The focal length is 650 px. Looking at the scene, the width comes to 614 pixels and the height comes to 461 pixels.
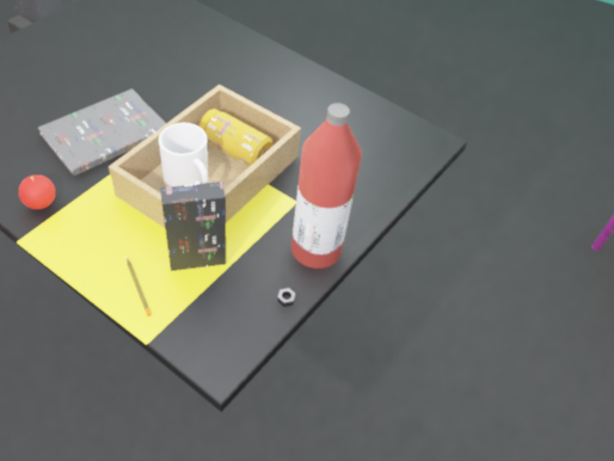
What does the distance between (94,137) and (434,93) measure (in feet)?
5.93

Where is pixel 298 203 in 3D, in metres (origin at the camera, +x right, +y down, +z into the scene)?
(-0.014, -0.043, 1.029)

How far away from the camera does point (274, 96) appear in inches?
54.88

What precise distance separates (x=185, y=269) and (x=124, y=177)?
19.4 centimetres

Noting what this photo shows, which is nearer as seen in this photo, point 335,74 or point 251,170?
point 251,170

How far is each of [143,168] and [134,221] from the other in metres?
0.11

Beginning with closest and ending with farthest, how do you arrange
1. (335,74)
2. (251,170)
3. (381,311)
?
(251,170), (335,74), (381,311)

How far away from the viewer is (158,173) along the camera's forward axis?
1.21 meters

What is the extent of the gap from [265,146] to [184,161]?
167mm

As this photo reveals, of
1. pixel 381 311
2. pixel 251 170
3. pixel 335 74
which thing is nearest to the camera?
pixel 251 170

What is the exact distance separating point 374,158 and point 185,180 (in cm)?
38.4

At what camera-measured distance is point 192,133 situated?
1.17 m

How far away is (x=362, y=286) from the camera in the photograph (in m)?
2.07

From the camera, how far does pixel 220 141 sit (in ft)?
4.00

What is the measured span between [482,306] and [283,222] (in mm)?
1100

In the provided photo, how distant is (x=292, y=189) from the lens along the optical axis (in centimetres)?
122.3

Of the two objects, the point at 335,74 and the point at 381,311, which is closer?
the point at 335,74

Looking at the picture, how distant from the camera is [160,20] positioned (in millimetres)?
1538

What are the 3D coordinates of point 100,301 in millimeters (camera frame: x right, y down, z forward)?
(-332, 115, 1026)

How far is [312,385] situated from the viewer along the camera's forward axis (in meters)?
1.83

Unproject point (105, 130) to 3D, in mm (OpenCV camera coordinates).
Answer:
(-397, -197, 1258)

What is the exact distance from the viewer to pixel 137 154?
45.30 inches
